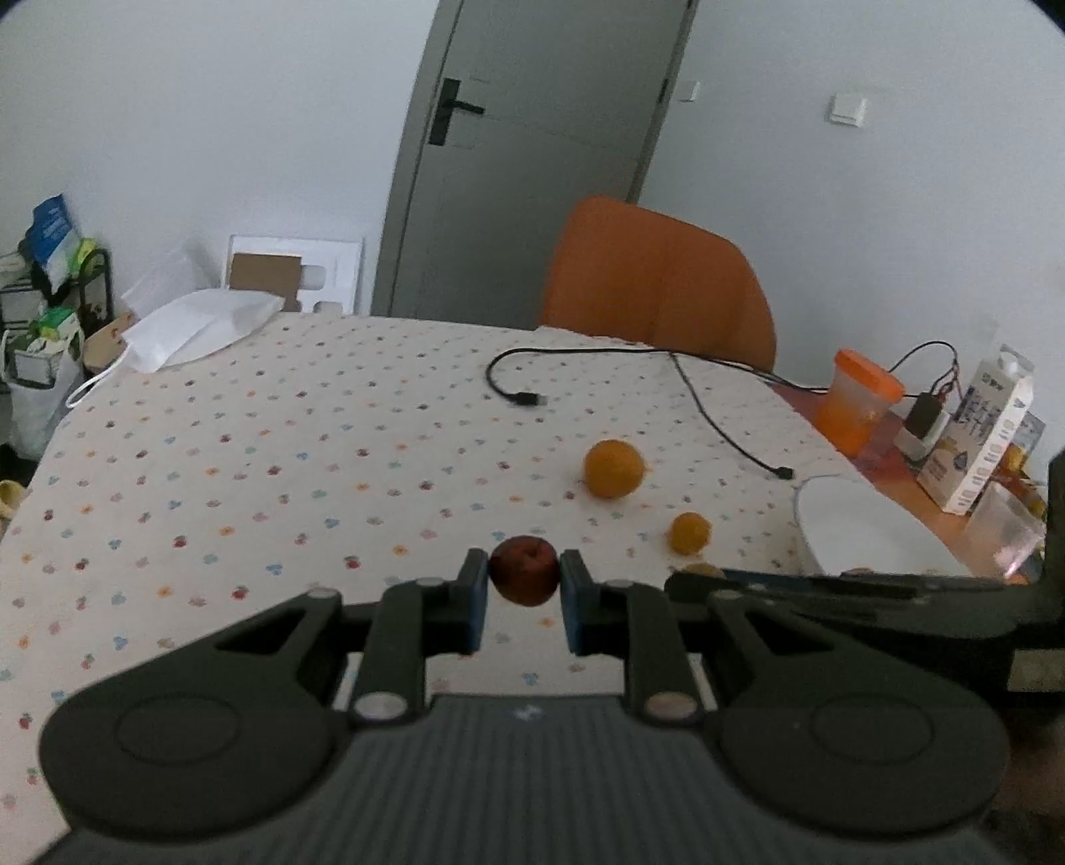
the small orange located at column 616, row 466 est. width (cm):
4
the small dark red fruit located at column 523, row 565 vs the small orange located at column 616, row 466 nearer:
small dark red fruit
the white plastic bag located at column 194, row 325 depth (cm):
31
